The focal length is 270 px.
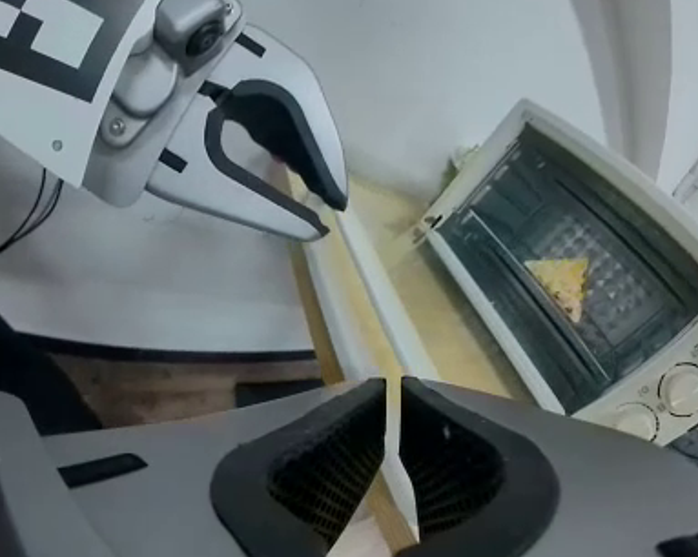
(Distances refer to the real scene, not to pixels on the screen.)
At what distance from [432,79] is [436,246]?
1.024 ft

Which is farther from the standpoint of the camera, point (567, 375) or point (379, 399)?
point (567, 375)

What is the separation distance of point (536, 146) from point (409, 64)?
25.4 cm

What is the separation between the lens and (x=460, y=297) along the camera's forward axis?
372 millimetres

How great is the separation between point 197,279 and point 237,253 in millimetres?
114

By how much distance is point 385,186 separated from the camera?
1.814ft

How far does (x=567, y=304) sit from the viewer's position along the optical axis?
28.9 centimetres

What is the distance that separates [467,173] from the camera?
1.184ft

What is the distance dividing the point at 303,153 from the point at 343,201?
37mm

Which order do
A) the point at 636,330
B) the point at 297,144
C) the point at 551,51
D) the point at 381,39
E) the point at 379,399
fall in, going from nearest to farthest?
1. the point at 379,399
2. the point at 297,144
3. the point at 636,330
4. the point at 381,39
5. the point at 551,51

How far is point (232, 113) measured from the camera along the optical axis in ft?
0.466

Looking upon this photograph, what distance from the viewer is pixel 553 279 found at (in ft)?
0.995

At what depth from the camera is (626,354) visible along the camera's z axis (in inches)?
9.13

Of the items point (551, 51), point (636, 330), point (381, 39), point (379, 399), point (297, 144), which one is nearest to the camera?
point (379, 399)

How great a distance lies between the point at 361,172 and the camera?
532 millimetres

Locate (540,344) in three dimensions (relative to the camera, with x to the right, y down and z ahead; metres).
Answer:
(0.239, 0.091, 0.300)

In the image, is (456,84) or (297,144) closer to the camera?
(297,144)

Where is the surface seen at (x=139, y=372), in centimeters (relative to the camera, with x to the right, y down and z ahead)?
(-60.0, 27.7, 69.6)

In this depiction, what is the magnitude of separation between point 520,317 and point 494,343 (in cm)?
5.0

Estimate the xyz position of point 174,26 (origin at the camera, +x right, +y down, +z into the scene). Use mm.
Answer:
(-68, -89, 69)

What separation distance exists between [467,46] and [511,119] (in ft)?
0.679

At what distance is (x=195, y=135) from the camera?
107mm

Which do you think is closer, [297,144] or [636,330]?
[297,144]
